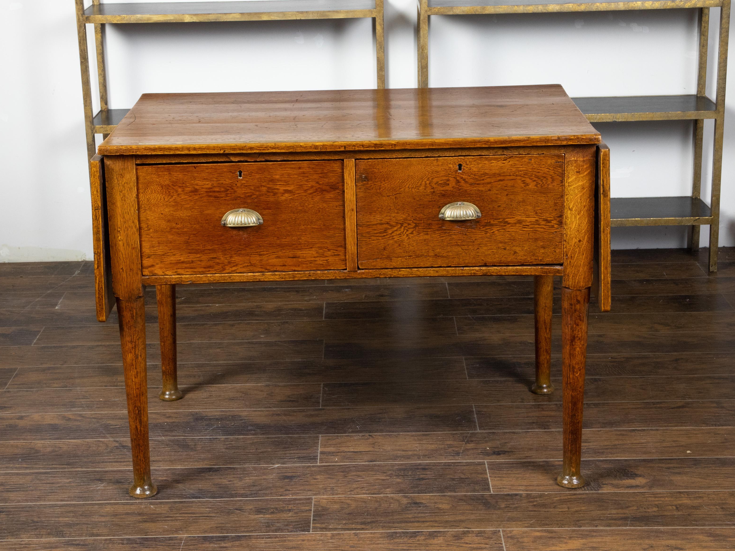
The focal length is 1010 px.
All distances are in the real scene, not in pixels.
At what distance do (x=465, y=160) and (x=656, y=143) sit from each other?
215cm

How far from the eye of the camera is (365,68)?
4.01m

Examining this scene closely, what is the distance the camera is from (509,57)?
4.02 metres

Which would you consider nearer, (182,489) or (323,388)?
(182,489)

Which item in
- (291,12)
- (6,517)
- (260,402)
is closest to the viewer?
(6,517)

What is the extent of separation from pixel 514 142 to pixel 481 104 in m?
0.39

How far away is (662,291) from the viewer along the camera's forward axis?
372 centimetres

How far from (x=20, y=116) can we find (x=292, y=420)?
1.99 metres

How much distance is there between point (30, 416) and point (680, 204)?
8.53 ft

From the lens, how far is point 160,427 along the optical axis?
9.29 ft

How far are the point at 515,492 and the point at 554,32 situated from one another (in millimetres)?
2166

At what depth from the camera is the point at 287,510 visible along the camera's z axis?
2.41m

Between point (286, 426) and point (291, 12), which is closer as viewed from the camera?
point (286, 426)

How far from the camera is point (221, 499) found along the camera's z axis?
2468 mm

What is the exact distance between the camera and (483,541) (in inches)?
89.4

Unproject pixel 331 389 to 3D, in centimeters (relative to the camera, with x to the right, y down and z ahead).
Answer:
(-11, 34, 302)

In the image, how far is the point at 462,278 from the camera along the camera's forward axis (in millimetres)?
3953

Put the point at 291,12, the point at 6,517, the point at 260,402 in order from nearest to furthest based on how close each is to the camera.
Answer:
1. the point at 6,517
2. the point at 260,402
3. the point at 291,12

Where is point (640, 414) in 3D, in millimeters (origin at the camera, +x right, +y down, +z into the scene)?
(762, 389, 2829)

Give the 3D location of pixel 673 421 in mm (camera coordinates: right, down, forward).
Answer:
(840, 402, 2783)

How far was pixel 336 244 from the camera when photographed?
2.28 meters

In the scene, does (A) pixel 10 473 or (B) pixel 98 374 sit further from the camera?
(B) pixel 98 374

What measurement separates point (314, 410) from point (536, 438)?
0.63 meters
